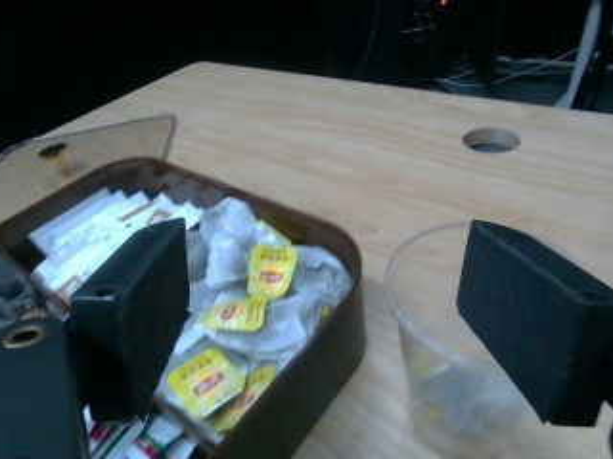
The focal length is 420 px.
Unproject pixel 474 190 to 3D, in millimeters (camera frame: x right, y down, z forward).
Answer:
(136, -32, 346)

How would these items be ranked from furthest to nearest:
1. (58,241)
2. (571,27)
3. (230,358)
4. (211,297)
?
(571,27) → (58,241) → (211,297) → (230,358)

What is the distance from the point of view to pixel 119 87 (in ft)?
2.90

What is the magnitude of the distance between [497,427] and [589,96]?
860 mm

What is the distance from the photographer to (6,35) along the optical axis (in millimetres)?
690

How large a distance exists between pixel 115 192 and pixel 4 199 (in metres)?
0.21

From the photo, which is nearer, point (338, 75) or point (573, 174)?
point (573, 174)

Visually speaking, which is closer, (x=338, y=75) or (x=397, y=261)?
(x=397, y=261)

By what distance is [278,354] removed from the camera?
19.3 cm

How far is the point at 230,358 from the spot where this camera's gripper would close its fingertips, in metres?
0.11

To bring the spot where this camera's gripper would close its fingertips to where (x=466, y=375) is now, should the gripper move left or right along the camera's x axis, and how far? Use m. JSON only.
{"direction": "right", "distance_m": 0.048}

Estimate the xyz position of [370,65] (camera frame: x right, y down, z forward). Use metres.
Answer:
(0.241, -0.620, 1.587)

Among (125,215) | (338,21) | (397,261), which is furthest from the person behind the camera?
(338,21)

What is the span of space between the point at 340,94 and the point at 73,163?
1.134 ft

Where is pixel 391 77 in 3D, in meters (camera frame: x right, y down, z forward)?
(0.324, -0.584, 1.612)

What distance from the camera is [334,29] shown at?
58.94 inches

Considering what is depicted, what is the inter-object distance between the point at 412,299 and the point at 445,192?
7.34 inches

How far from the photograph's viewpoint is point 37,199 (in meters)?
0.44

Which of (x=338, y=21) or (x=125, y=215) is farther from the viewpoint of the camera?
(x=338, y=21)

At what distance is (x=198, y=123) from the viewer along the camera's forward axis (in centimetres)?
53.6

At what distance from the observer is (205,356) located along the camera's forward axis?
0.20 meters

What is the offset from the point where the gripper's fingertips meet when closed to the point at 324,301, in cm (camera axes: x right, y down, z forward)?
(0.7, 3.1, 10.3)

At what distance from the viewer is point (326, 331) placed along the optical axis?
0.18 metres

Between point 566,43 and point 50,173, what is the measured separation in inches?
85.37

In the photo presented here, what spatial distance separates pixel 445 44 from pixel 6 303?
2.12 meters

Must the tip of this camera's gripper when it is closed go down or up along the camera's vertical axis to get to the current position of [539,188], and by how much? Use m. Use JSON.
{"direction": "up", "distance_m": 0.039}

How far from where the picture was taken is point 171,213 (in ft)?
1.06
